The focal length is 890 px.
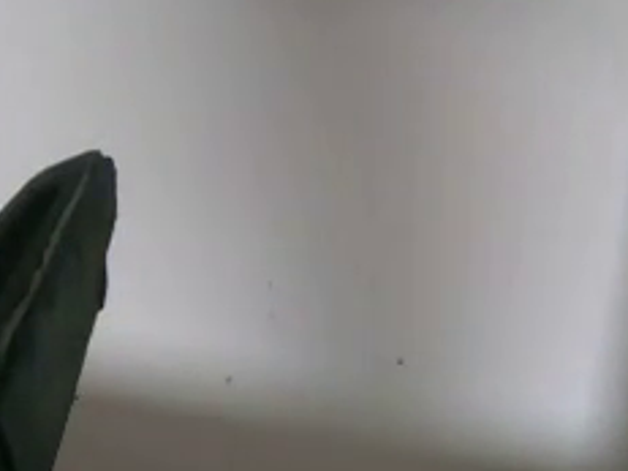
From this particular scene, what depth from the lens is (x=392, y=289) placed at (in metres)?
0.383

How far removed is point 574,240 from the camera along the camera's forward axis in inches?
14.57

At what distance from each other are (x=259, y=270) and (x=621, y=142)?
16.2 cm

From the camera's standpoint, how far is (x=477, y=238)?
37.5cm

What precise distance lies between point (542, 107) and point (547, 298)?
0.081 meters

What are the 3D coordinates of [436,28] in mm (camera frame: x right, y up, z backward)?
(51, 86, -363)

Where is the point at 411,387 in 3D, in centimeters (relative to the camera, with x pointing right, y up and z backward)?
(4.3, -6.6, -38.7)

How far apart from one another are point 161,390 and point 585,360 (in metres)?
0.183

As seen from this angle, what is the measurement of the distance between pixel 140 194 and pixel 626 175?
20.6 centimetres

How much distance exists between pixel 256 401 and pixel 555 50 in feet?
0.643

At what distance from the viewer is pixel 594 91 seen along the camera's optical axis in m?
0.359

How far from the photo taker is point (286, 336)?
0.389m

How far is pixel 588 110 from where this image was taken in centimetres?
36.1

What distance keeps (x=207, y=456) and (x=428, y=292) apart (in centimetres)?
11.9

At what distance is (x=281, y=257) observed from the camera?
385 mm

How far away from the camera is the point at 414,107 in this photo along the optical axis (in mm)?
369

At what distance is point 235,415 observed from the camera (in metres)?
0.394

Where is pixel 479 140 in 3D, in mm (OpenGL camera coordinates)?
(70, 40, -368)
